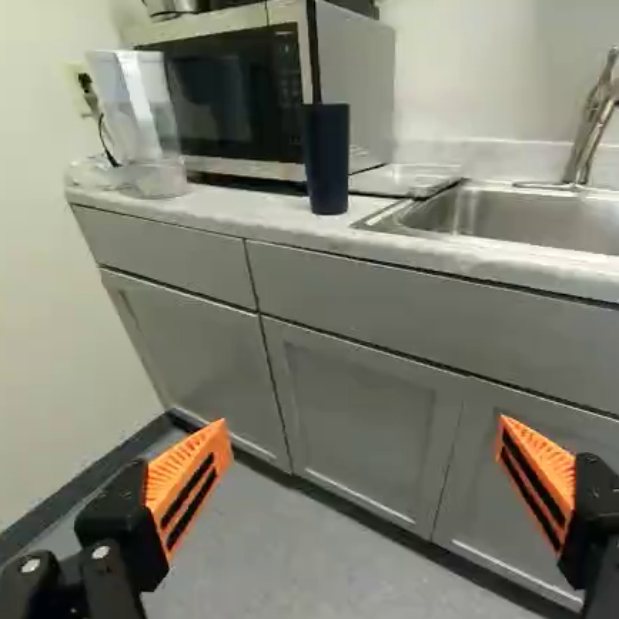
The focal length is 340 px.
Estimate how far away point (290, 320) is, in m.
0.697
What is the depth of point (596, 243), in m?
0.760
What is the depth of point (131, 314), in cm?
96.9
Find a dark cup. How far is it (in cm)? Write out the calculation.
Pixel: (327, 123)
Edges: (304, 159), (347, 159)
Span in pixels = 347 - 304 = 43 px
Real span: about 7.2 cm
Depth = focal length * real span / span in pixels = 340 * 7.2 / 43 = 56.9 cm
